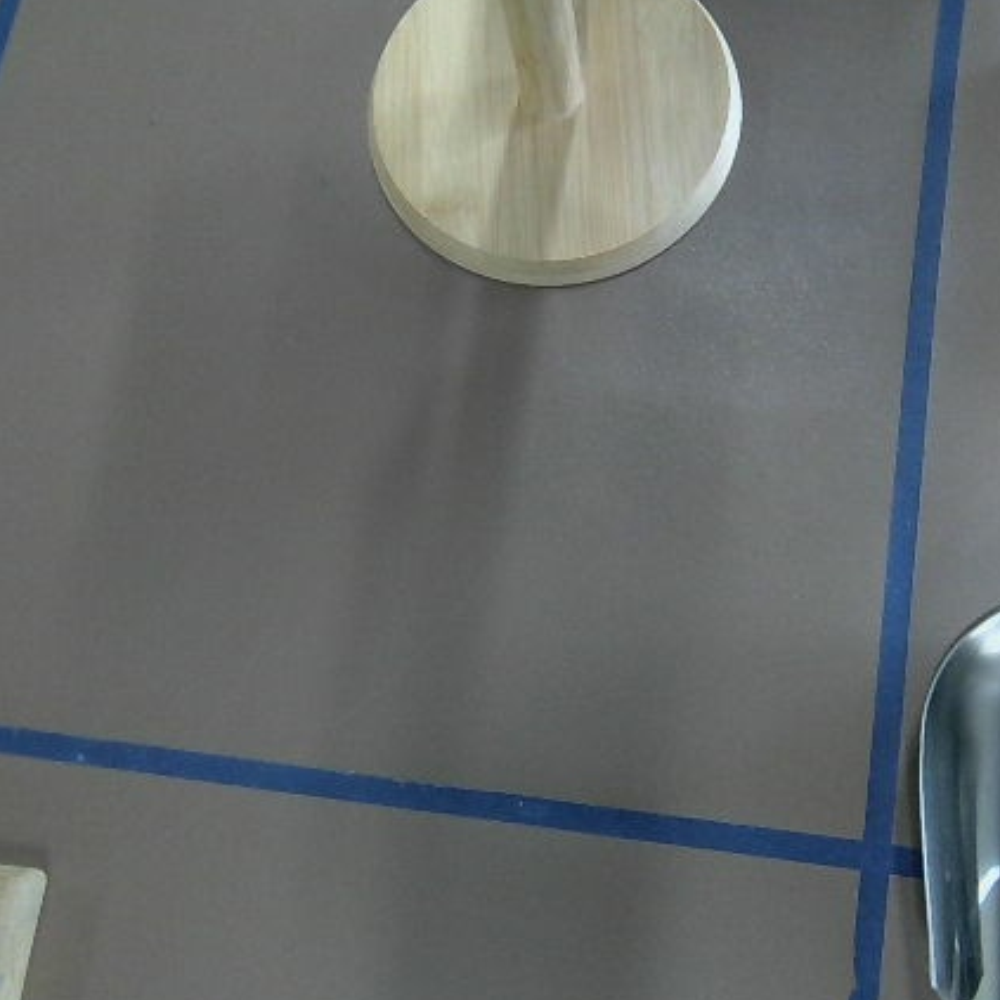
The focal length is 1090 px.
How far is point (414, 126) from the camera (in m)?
0.44
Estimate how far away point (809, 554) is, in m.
0.41
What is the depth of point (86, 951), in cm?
38.4
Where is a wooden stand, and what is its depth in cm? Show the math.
Position in the image: (556, 114)
Edge pixels: (372, 130), (738, 130)
Size in pixels = 738 - 372 = 366 px
True size: about 14.7 cm
Distance from the camera = focal length * true size / size in pixels = 1090 * 14.7 / 366 = 43.8 cm
